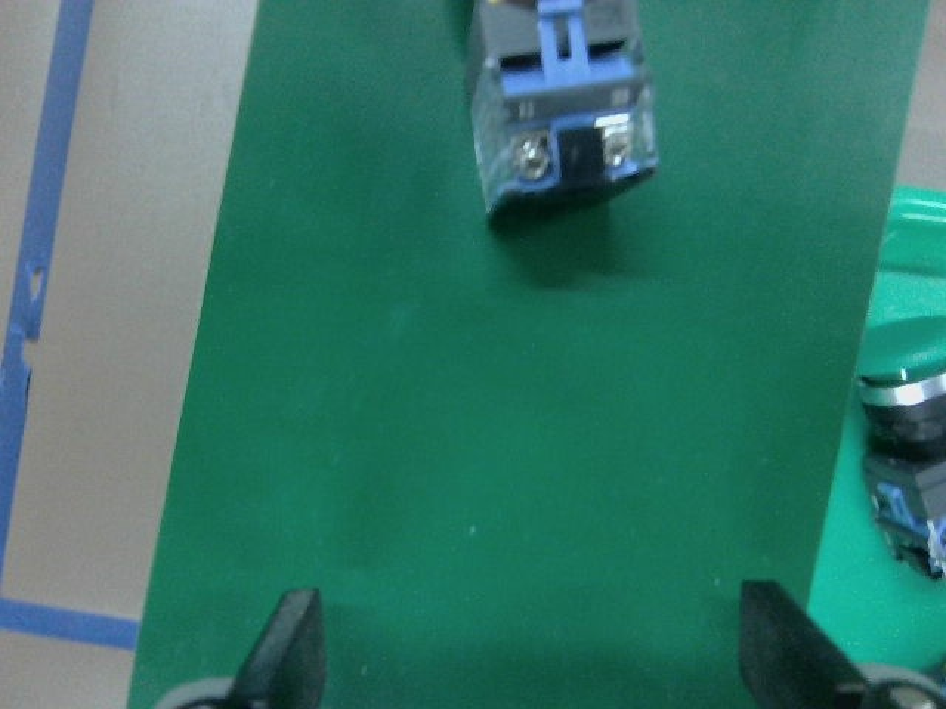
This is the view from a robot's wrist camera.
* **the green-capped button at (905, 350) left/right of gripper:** Right
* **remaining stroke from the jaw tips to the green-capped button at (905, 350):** 0.077 meters
